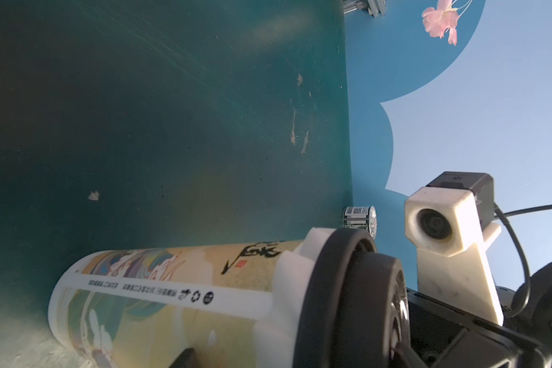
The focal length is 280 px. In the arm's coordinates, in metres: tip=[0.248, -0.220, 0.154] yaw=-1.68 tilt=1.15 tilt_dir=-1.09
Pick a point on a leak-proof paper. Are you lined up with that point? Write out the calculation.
Leak-proof paper: at (289, 272)
Spot straight below the gripper: (79, 281)
Offset right in the image ≈ -0.010 m (measured parallel to the ground, though from here the point appears right of the landing spot)
Offset up in the image ≈ 0.024 m
Image right, in the arm's axes = (cos(yaw), sin(yaw)) = (cos(-1.68), sin(-1.68)) = (-0.109, -0.994)
Image up, in the arm's axes = (-sin(yaw), cos(yaw)) = (0.994, -0.109)
Move = offset right × image right + offset up × image up = -0.010 × (-0.109, -0.994) + 0.024 × (0.994, -0.109) = (0.025, 0.007) m
Target = tip + move = (0.248, -0.220) + (0.025, 0.007) = (0.273, -0.213) m
Length of the move = √(0.025² + 0.007²) = 0.026 m
Lined up (within 0.02 m)? 0.026 ≥ 0.02, so no
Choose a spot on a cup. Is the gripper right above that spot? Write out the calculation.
Cup: at (159, 311)
Spot straight below the gripper: (79, 281)
Offset right in the image ≈ -0.017 m (measured parallel to the ground, though from here the point appears right of the landing spot)
Offset up in the image ≈ 0.006 m (measured parallel to the ground, though from here the point appears below the landing spot)
Image right, in the arm's axes = (cos(yaw), sin(yaw)) = (cos(-1.68), sin(-1.68)) = (-0.109, -0.994)
Image up, in the arm's axes = (-sin(yaw), cos(yaw)) = (0.994, -0.109)
Move = offset right × image right + offset up × image up = -0.017 × (-0.109, -0.994) + 0.006 × (0.994, -0.109) = (0.008, 0.016) m
Target = tip + move = (0.248, -0.220) + (0.008, 0.016) = (0.256, -0.204) m
Length of the move = √(0.008² + 0.016²) = 0.018 m
Lined up (within 0.02 m)? 0.018 < 0.02, so yes
